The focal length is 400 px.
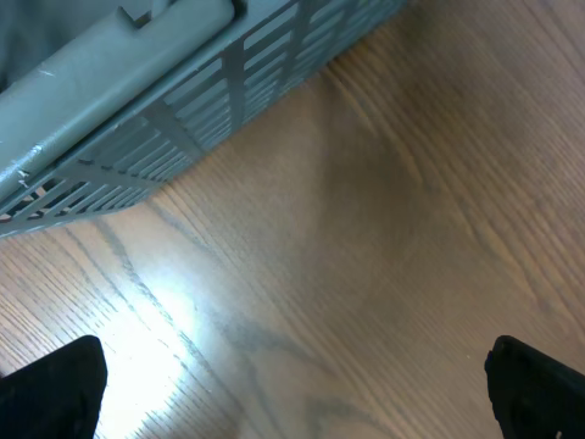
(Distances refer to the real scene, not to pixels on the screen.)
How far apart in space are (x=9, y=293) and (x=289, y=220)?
0.838 ft

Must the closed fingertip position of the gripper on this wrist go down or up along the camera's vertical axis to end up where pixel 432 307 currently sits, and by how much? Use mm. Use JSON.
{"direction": "down", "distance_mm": 50}

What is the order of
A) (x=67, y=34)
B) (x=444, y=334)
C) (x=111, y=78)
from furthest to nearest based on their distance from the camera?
(x=444, y=334)
(x=67, y=34)
(x=111, y=78)

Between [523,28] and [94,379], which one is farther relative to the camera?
[523,28]

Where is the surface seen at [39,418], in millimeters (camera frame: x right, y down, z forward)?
(-50, 40, 78)

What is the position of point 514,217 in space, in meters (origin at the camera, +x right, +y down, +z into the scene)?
(0.216, -0.002, 0.382)

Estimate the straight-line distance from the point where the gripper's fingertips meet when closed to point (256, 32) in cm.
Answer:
10.9

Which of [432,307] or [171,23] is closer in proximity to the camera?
[171,23]

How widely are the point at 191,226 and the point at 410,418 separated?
0.891ft

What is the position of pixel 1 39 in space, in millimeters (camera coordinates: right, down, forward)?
(-240, -148, 323)

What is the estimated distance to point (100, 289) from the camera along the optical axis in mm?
351

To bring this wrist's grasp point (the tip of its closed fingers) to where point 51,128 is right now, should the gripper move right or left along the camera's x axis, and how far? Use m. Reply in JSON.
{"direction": "left", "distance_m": 0.047}

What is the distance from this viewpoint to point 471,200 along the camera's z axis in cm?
37.9

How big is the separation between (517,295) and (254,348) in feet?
0.844

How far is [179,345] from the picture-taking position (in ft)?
1.165

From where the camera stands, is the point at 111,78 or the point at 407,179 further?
the point at 407,179

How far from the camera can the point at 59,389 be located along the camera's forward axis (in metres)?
0.082

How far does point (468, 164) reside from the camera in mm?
379

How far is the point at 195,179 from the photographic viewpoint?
0.359m

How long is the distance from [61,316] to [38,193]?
0.252m

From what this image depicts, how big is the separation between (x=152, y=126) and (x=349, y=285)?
0.839 ft

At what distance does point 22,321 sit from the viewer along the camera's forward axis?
1.132 ft

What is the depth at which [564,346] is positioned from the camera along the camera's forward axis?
38.3cm

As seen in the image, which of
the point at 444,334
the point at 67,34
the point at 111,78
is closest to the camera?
the point at 111,78

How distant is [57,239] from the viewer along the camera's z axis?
348 millimetres

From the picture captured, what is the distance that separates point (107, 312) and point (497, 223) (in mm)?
372

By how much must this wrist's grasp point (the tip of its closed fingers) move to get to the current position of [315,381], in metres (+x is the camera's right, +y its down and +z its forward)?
(0.022, 0.115, 0.269)
